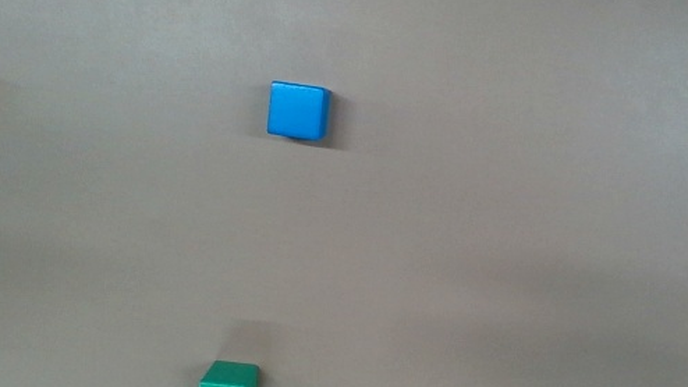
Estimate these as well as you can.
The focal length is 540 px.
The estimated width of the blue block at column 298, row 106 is 5.6 cm.
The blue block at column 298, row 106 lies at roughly 50.9 cm from the camera.
